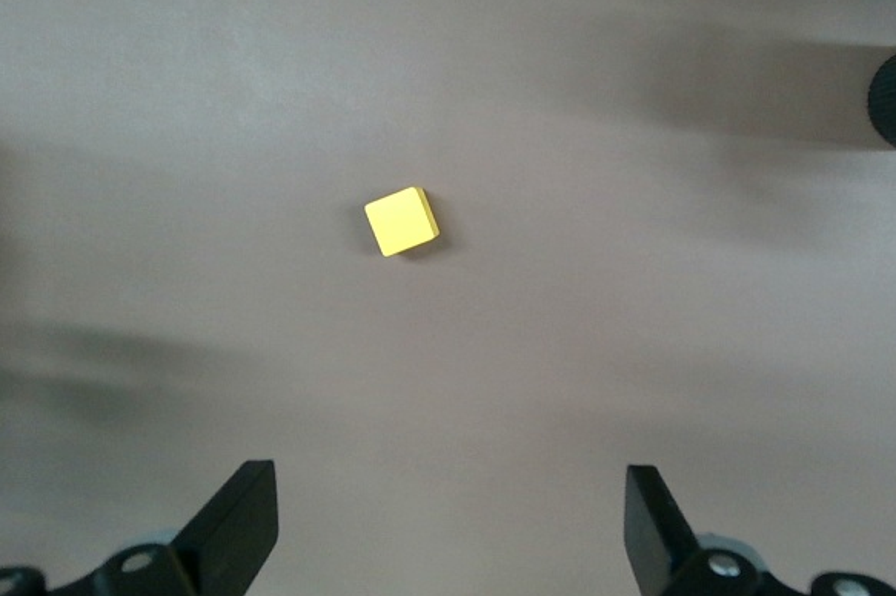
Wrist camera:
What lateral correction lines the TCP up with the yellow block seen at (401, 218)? 6.8 cm left.
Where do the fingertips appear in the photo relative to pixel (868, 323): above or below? Below.
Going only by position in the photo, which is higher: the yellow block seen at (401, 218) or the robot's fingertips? The yellow block seen at (401, 218).
